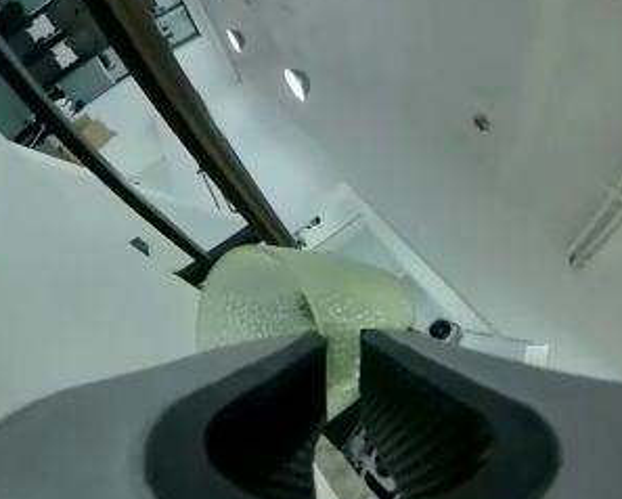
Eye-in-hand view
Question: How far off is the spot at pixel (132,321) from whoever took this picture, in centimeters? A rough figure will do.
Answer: 47cm.

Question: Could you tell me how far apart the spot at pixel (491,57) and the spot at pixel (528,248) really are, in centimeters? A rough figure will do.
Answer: 260cm.

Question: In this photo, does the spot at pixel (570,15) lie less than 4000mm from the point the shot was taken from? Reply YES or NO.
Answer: YES.

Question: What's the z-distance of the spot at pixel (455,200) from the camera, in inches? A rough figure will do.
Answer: 169in.

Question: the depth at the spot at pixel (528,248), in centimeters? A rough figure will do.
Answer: 376cm.

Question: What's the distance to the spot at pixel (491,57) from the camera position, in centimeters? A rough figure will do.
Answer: 246cm.

